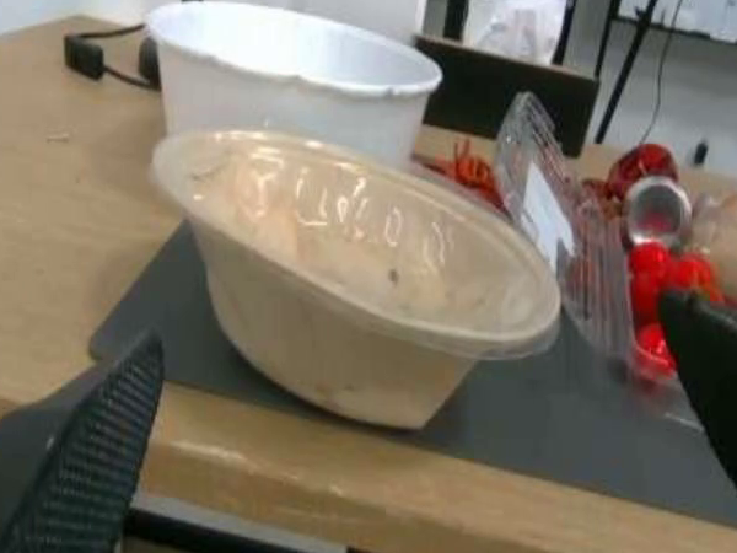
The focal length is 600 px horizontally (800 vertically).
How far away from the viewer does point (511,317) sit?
approx. 24.6 cm
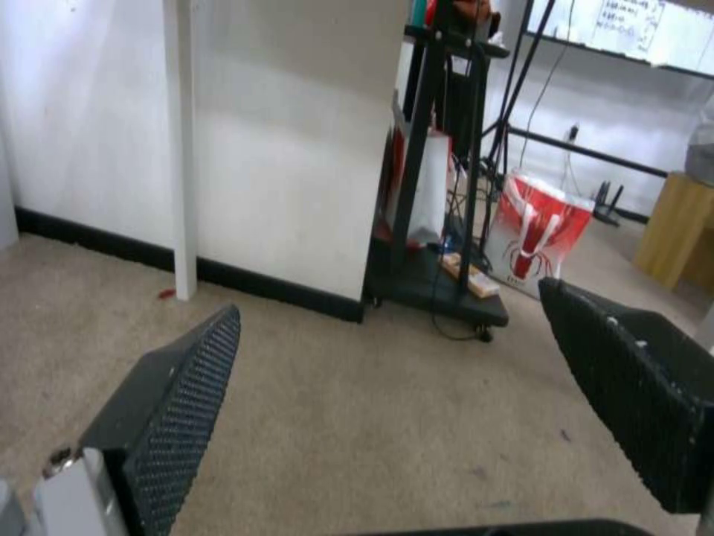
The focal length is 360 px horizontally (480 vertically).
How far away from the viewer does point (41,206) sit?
approx. 88.9 cm
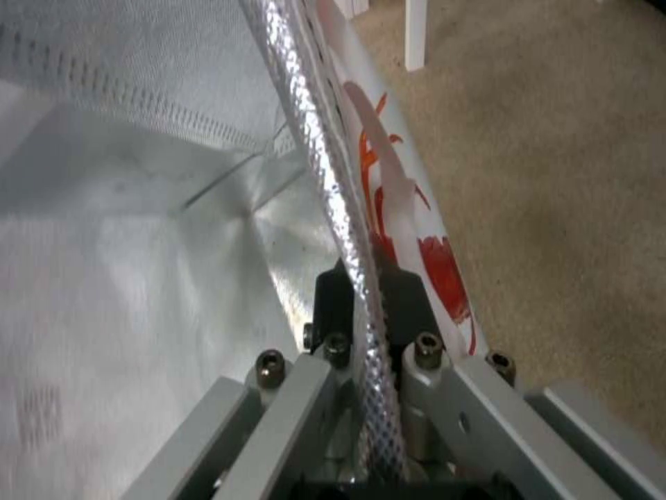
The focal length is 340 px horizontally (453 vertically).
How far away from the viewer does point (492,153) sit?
approx. 72.7 cm
